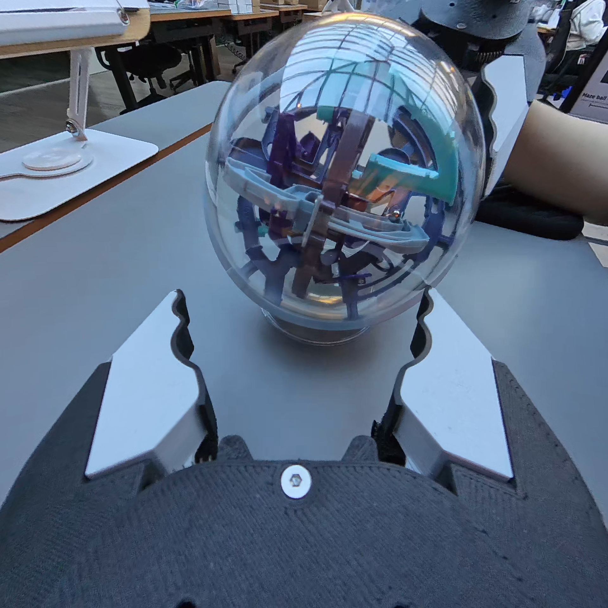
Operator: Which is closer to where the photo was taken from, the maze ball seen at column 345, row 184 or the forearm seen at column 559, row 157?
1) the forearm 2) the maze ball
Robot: 2)
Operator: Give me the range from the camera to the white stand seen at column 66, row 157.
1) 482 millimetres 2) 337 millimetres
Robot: 2)
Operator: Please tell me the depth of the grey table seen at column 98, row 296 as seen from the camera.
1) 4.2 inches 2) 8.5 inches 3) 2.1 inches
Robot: 2)
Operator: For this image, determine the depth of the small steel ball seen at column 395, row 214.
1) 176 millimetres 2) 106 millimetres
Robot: 2)
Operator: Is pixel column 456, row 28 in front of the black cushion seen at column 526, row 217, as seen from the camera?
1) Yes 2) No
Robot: 1)
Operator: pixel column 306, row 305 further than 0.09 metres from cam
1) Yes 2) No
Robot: 1)
